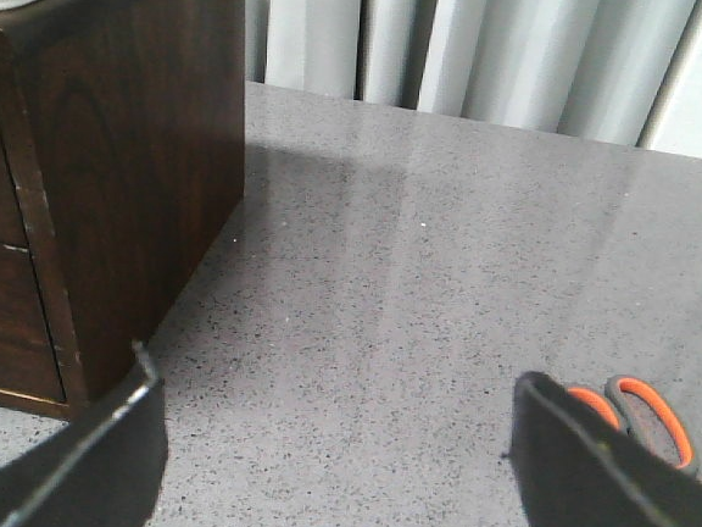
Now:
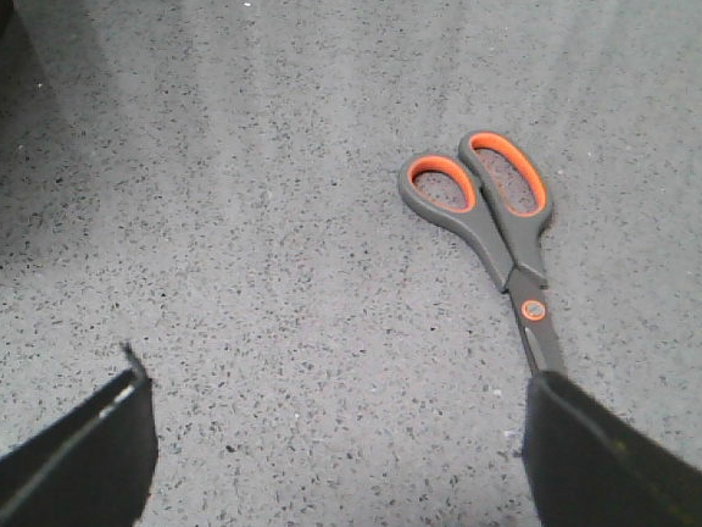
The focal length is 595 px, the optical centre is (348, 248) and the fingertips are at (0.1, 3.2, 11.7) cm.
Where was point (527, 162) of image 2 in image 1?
[673, 416]
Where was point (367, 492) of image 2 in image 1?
out of view
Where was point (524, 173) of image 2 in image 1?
[669, 426]
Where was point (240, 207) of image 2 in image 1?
[402, 393]
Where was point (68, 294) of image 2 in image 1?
[251, 435]
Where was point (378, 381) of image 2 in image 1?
out of view
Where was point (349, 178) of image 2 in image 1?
[500, 390]
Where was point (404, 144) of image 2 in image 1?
[552, 371]
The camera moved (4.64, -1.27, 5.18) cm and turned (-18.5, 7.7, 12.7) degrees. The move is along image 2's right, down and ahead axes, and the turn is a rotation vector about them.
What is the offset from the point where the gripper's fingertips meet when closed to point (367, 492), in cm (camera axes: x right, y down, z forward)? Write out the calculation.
In image 1: out of view, so can't triangulate
Depth by eye ≈ 23.7 cm
Right of the camera = (x − centre x) × depth / focal length = (367 − 348) × 23.7 / 595 = 0.8 cm
Down from the camera = (y − centre y) × depth / focal length = (492 − 248) × 23.7 / 595 = 9.7 cm
From the fingertips = (right, down, depth) − fingertips = (0.8, 9.7, 23.7) − (0.1, 3.2, 11.7) = (0.7, 6.5, 12.0) cm
Would closing now pinch that exact spot? no
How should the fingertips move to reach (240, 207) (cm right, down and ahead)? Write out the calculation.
In image 1: (402, 393)
Lens distortion: small
Corrected for the turn = (402, 393) rotated by (18.5, -7.7, -12.7) degrees = (330, 193)
Parallax in x = 330 − 240 = 90 px
Pixels from centre = 330 − 348 = -18 px
Depth = (focal length × move right − pixels from centre × move ahead) / parallax = (595 × 4.64 − (-18) × 5.18) / 90 = (2760.8 − (-93.24)) / 90 = 2854.04 / 90 = 31.7 cm
Right of the camera = (x − centre x) × depth / focal length = (240 − 348) × 31.7 / 595 = -5.8 cm
Down from the camera = (y − centre y) × depth / focal length = (207 − 248) × 31.7 / 595 = -2.2 cm
From the fingertips = (right, down, depth) − fingertips = (-5.8, -2.2, 31.7) − (0.1, 3.2, 11.7) = (-5.9, -5.4, 20.0) cm
Would closing now pinch that exact spot? no
